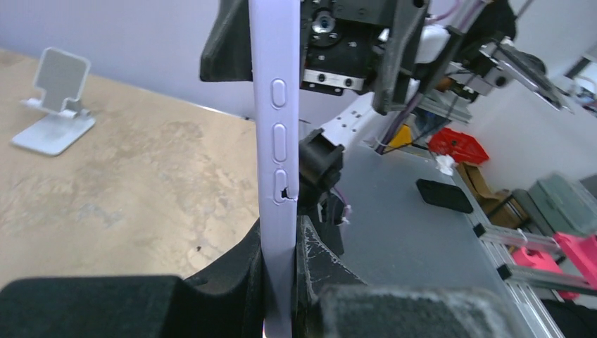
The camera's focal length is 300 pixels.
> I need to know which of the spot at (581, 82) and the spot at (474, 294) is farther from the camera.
spot at (581, 82)
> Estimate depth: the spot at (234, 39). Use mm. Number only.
174
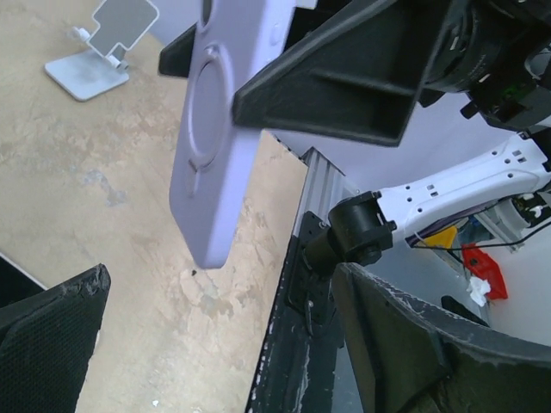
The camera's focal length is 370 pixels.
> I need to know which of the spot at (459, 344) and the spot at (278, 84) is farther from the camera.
spot at (278, 84)
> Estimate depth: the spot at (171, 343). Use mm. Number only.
380
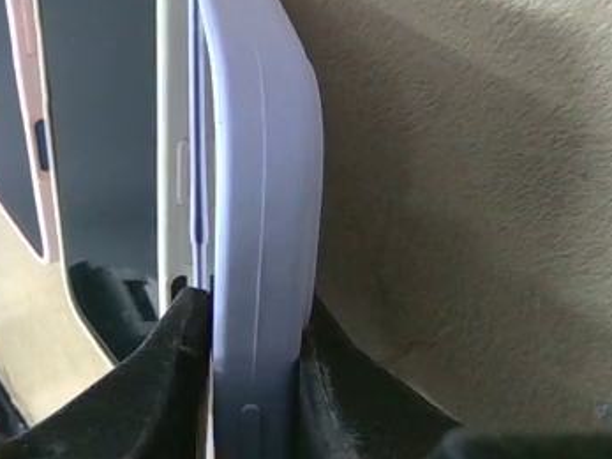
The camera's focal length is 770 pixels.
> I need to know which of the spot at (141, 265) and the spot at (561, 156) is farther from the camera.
spot at (141, 265)
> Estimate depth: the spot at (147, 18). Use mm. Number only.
158
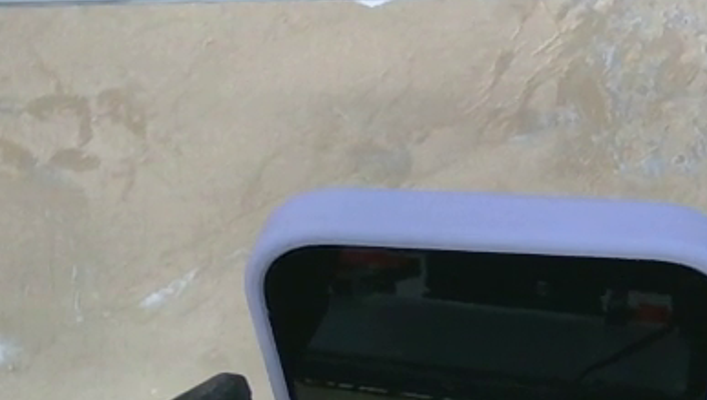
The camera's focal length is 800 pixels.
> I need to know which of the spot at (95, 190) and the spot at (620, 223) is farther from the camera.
spot at (95, 190)
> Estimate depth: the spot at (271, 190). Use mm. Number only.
308
